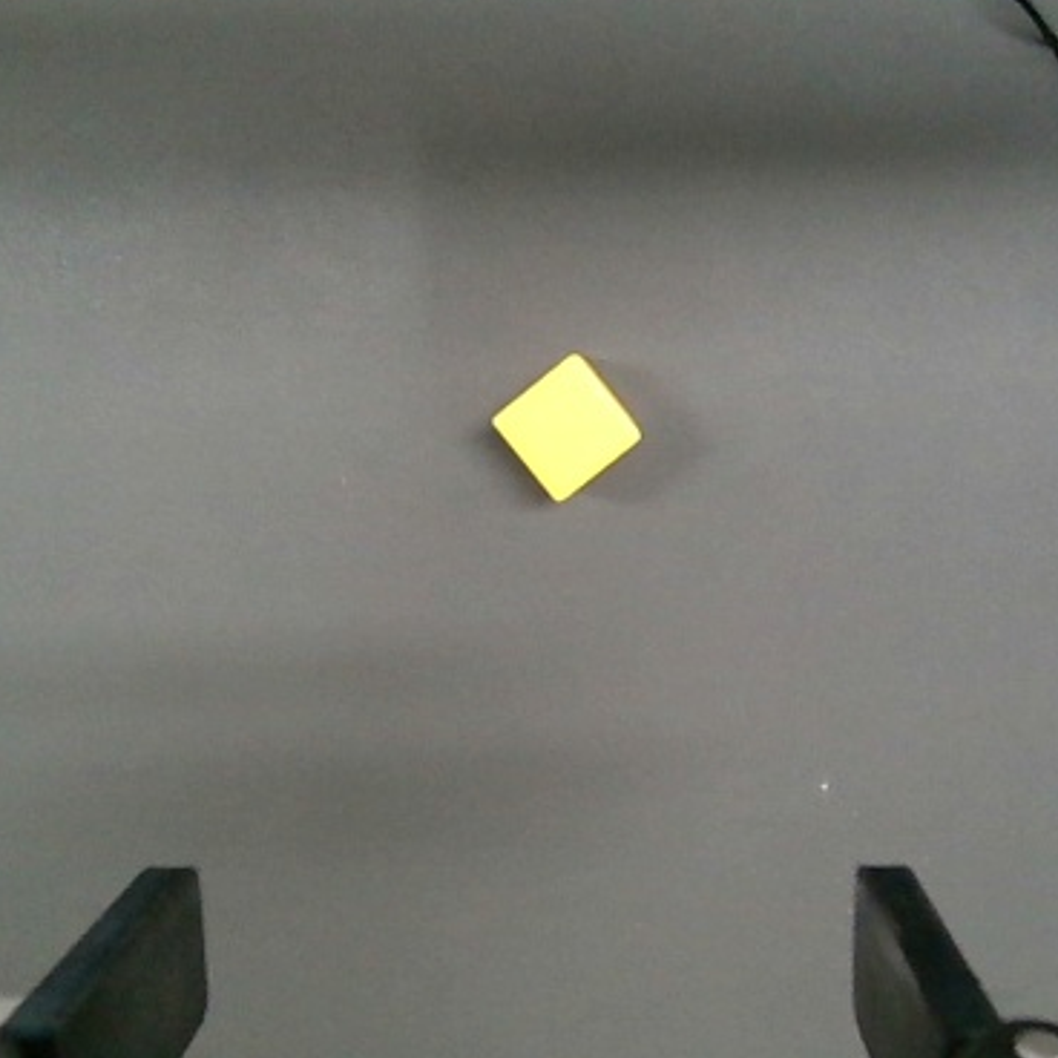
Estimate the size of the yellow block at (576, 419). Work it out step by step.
Actual span ≈ 5.0 cm
Endpoints: (525, 462), (610, 393)
Span in the image = √((610 - 525)² + (462 - 393)²) = 109 px
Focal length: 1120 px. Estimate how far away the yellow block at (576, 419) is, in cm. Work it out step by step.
Distance from the camera = focal length · actual span / span in the image = 1120 · 5.0 / 109 = 51.4 cm
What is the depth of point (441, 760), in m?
0.589
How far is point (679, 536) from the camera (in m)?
0.569
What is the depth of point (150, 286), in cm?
56.2
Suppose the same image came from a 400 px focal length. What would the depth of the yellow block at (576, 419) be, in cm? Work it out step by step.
Distance from the camera = focal length · actual span / span in the image = 400 · 5.0 / 109 = 18.3 cm
